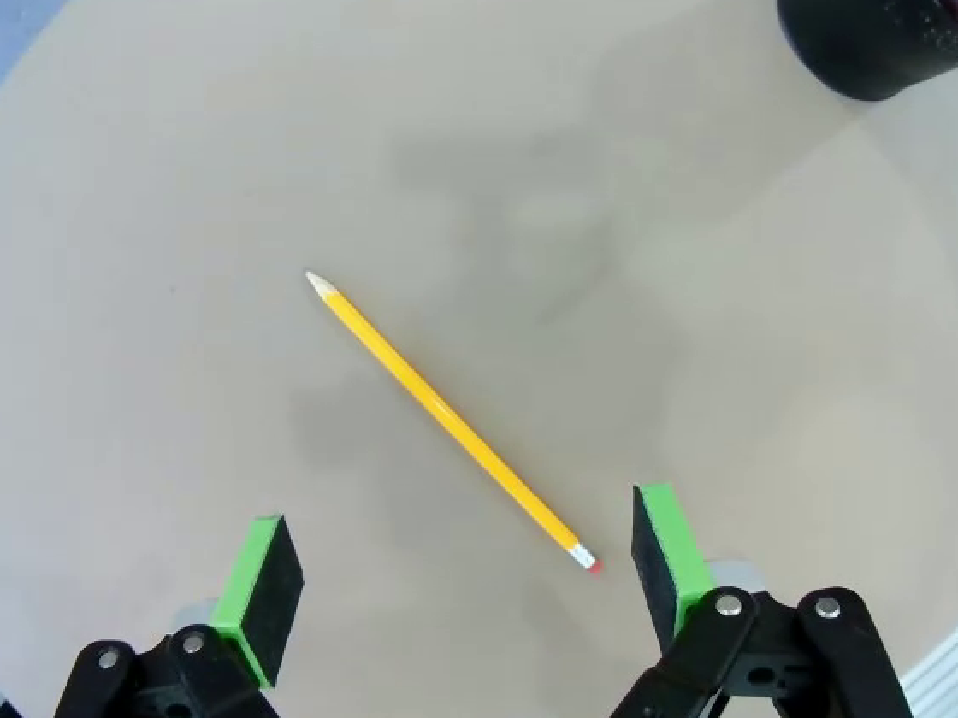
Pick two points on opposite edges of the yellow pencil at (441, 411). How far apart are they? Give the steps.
Actual size ≈ 18.9 cm
Endpoints: (307, 272), (596, 571)
Size in the image = √((596 - 307)² + (571 - 272)²) = 416 px
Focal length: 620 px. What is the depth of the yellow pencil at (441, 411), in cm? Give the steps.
Depth = focal length × actual size / size in the image = 620 × 18.9 / 416 = 28.2 cm
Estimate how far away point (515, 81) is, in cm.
24.4
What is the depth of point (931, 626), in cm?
26.3
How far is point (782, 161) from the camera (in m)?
0.239
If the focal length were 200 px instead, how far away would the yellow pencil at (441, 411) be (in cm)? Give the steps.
Depth = focal length × actual size / size in the image = 200 × 18.9 / 416 = 9.1 cm
